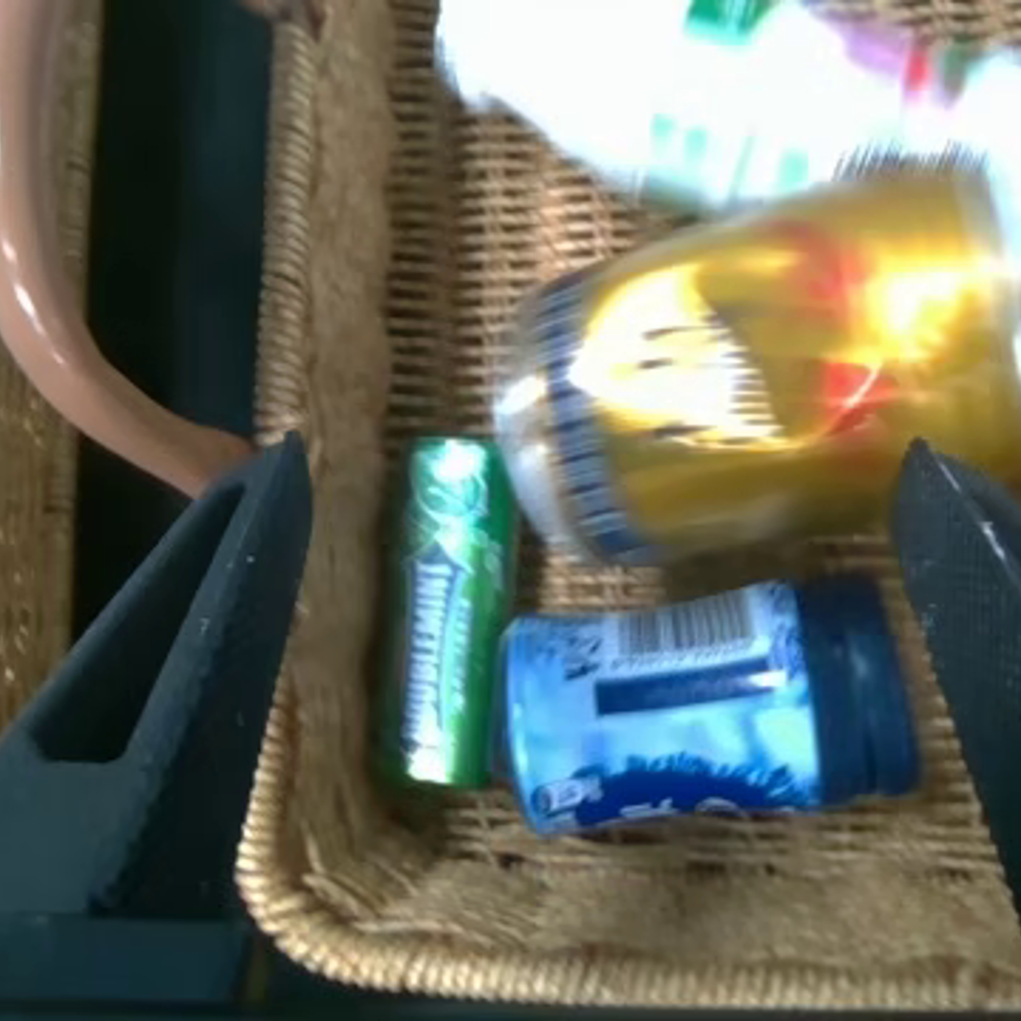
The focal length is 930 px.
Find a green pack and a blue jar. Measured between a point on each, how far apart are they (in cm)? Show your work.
Green pack: pixel (446, 608), depth ≈ 22.3 cm
Blue jar: pixel (701, 704), depth ≈ 18.7 cm
Difference in the image plane ≈ 5.7 cm
Depth difference = 22.3 - 18.7 = 3.6 cm
Total distance = sqrt(difference in the image plane^2 + depth difference^2) = sqrt(5.7^2 + 3.6^2) = 6.7 cm
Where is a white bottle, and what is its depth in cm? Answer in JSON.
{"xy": [767, 103], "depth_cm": 19.4}
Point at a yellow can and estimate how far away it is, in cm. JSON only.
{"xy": [792, 358], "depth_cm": 16.6}
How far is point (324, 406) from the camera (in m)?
0.202
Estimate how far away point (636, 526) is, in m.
0.186
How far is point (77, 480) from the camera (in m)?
0.259
